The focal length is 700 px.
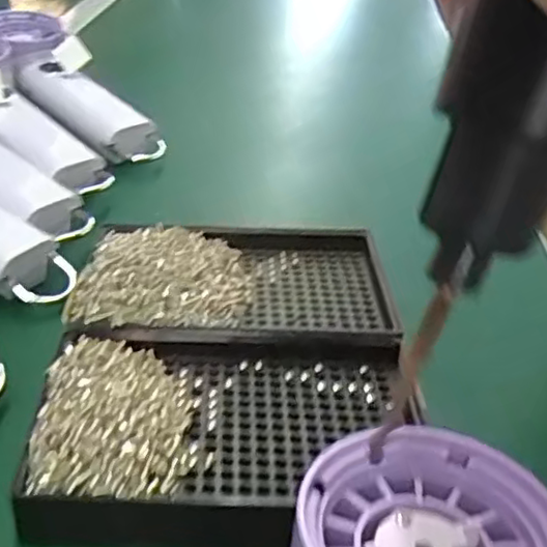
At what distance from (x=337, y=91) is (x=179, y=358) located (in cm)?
140.7

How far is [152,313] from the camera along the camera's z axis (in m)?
0.28

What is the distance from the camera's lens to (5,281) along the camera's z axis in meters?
0.32

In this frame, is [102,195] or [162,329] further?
[102,195]

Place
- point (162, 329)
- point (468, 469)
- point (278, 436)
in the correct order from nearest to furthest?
point (468, 469), point (278, 436), point (162, 329)

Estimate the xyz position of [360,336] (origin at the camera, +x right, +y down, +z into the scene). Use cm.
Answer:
(3.4, 2.6, 28.1)

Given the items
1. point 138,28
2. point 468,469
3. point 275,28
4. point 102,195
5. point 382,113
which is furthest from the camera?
point 382,113

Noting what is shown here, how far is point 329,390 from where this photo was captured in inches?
10.51

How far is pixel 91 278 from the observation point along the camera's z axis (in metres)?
0.29

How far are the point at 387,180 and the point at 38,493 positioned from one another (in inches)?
62.82

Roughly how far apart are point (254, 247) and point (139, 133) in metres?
0.16

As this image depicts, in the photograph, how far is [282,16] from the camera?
1411 millimetres

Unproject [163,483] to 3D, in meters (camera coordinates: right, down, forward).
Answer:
(-0.035, 0.068, 0.217)

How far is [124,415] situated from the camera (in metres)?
0.23

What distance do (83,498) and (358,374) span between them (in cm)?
12.1

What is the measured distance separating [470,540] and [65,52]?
0.45 metres

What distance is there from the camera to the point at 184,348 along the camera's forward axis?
27.7cm

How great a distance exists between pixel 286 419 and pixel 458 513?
0.09 meters

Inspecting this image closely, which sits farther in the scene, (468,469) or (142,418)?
(142,418)

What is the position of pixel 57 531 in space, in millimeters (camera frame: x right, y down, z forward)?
(-68, 81, 206)

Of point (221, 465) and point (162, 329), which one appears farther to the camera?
point (162, 329)

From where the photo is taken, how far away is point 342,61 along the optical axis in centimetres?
158.0

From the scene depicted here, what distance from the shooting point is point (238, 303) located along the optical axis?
30.8cm
